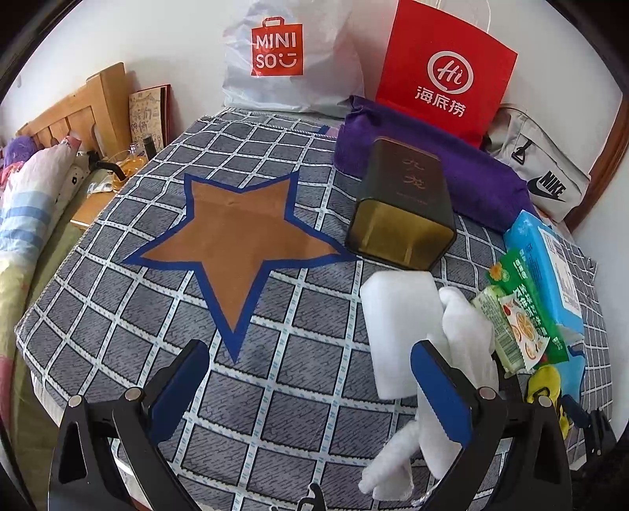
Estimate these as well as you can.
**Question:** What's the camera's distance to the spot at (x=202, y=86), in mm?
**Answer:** 450

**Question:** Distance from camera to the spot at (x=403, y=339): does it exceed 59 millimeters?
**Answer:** yep

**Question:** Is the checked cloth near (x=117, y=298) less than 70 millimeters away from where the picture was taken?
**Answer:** nope

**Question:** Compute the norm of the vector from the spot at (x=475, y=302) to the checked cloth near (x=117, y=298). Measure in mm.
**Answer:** 291

